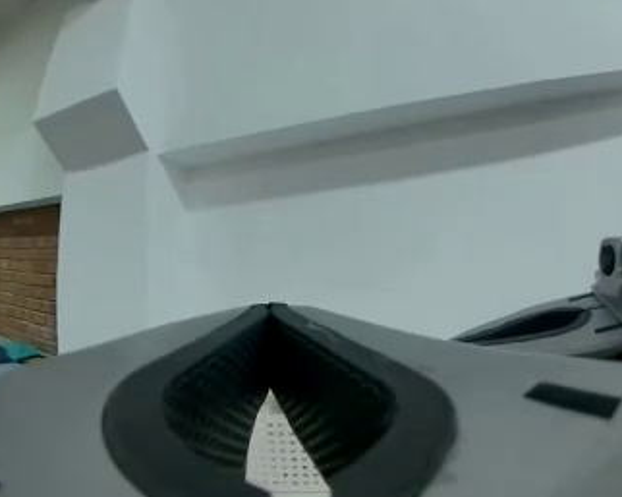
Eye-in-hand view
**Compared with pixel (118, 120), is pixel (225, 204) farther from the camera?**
Yes

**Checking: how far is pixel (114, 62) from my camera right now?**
About 56.4 cm.

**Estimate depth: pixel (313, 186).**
Maybe 81.9 cm.

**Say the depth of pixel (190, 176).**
I'd say 87.4 cm.

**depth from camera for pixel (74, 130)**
Its depth is about 64.1 cm.

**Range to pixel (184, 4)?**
About 73.3 cm from the camera.

